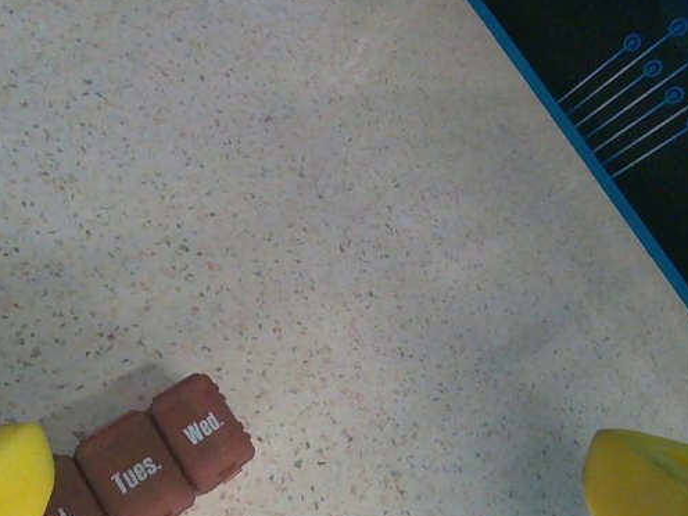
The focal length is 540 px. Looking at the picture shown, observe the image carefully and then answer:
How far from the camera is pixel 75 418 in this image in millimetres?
195

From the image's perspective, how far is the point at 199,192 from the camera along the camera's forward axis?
281mm

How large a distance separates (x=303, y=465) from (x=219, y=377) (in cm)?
5.4

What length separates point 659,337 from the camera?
49.3cm

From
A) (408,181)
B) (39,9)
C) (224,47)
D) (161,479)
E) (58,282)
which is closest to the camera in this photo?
(161,479)

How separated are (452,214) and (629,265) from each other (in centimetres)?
23.4

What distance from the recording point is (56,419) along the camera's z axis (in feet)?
0.627

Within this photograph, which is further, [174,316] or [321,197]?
[321,197]

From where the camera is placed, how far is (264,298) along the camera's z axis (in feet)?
0.889

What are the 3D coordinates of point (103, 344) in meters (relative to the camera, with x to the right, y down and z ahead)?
(-0.098, 0.035, 0.214)

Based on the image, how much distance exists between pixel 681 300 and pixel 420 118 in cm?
33.5

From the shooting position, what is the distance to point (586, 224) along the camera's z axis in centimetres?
52.4

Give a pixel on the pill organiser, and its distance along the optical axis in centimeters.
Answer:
(149,469), 18.0 centimeters

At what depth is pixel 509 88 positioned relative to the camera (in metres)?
0.587

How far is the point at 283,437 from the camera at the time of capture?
240 millimetres

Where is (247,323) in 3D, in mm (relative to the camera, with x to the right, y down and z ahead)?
(-47, 32, 259)

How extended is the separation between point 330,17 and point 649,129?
386mm

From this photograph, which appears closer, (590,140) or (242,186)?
(242,186)
